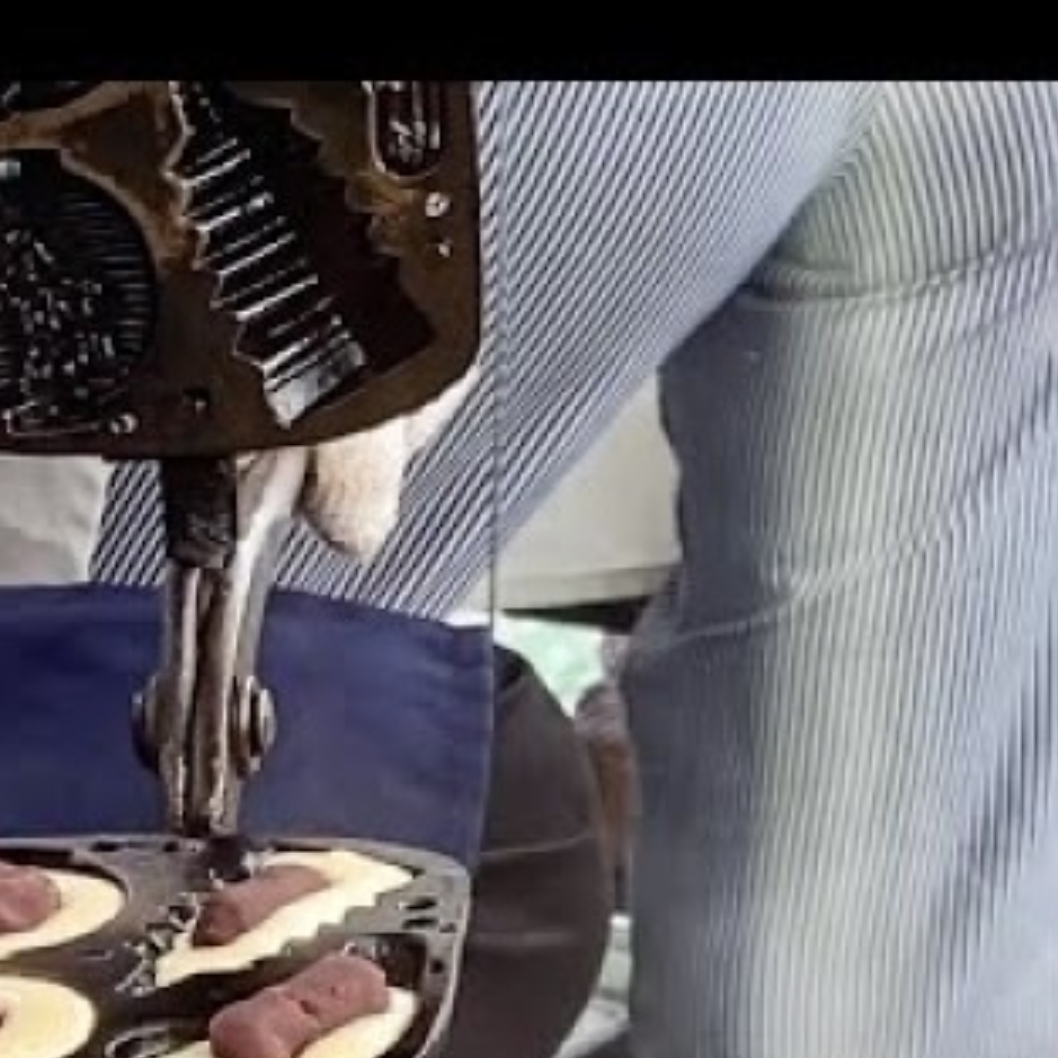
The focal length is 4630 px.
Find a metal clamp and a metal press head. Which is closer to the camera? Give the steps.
Metal clamp: pixel (214, 633), depth ≈ 130.5 cm
Metal press head: pixel (170, 258), depth ≈ 115.3 cm
Compare the depths: 115.3 < 130.5
Answer: metal press head
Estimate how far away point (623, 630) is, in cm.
149.9
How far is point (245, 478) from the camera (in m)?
1.220
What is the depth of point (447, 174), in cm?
115.2
